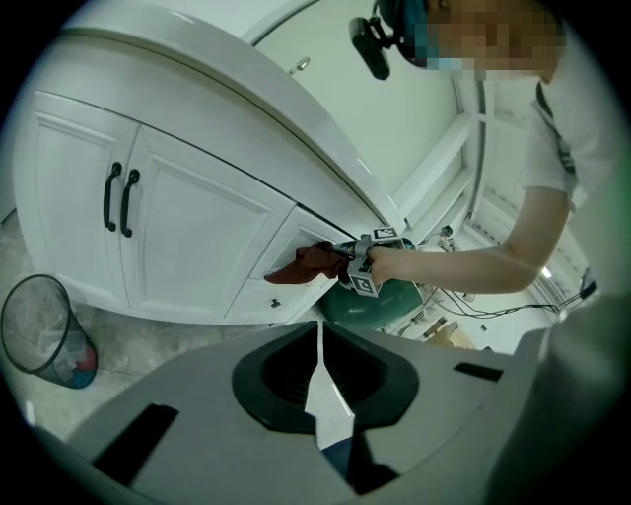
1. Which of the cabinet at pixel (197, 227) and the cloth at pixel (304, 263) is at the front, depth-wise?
The cabinet.
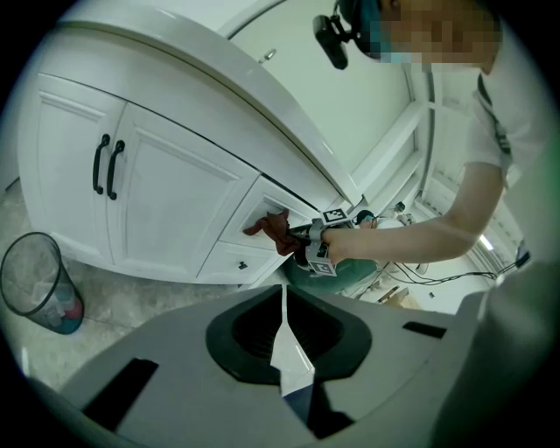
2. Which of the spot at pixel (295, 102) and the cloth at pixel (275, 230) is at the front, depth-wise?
The spot at pixel (295, 102).
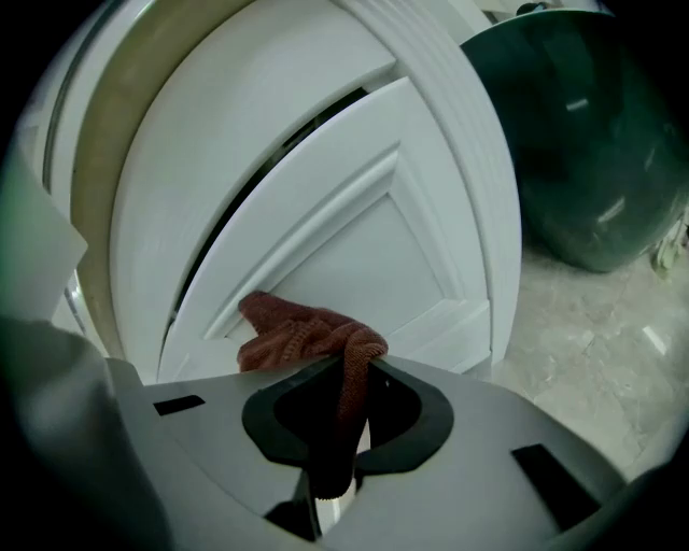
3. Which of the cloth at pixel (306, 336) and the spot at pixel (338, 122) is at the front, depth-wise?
The spot at pixel (338, 122).
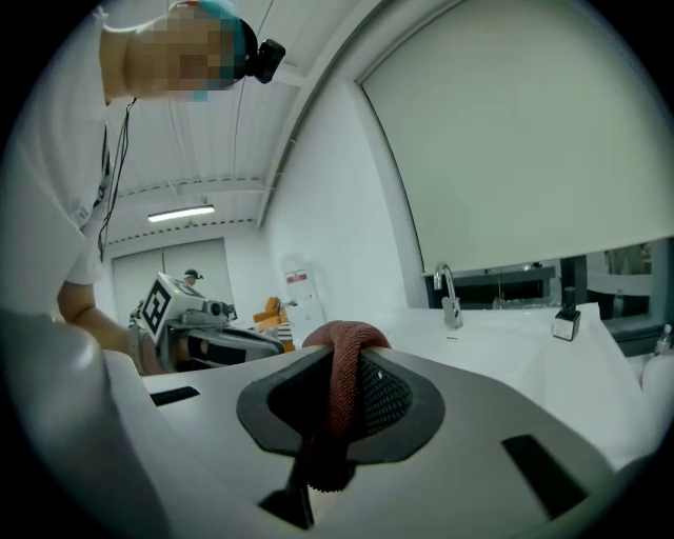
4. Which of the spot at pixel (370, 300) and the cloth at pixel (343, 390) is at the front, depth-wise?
The cloth at pixel (343, 390).
